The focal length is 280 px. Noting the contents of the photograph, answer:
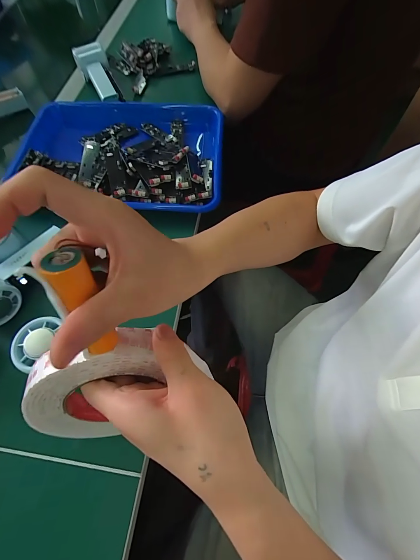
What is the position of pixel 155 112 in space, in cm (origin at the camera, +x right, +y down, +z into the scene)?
(-10.2, -31.0, 51.0)

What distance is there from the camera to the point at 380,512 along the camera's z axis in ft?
0.817

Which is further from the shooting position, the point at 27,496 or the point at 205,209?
the point at 205,209

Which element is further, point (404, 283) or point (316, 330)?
point (316, 330)

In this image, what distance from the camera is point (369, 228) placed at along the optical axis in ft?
0.956

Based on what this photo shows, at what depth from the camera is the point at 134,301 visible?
0.165 metres

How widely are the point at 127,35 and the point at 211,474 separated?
0.977 m

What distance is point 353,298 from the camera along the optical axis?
427 millimetres

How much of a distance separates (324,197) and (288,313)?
0.263 m

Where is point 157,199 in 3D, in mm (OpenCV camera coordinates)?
(-79, -122, 415)

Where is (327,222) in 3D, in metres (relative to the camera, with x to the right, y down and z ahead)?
(0.142, -0.069, 0.333)

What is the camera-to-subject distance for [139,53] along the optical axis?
0.592 m

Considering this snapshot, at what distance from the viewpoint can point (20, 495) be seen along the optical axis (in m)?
0.269

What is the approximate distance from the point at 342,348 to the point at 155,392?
25.6 centimetres

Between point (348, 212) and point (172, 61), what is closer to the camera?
point (348, 212)

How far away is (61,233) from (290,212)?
25.5 centimetres

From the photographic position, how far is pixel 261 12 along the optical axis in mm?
383

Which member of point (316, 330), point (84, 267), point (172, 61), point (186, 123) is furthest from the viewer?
point (172, 61)

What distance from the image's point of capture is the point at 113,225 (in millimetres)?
153

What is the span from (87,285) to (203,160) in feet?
1.217

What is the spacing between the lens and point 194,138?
1.753ft

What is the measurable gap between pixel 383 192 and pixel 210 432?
0.893ft

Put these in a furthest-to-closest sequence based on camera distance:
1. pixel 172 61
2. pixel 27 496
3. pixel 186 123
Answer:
1. pixel 172 61
2. pixel 186 123
3. pixel 27 496
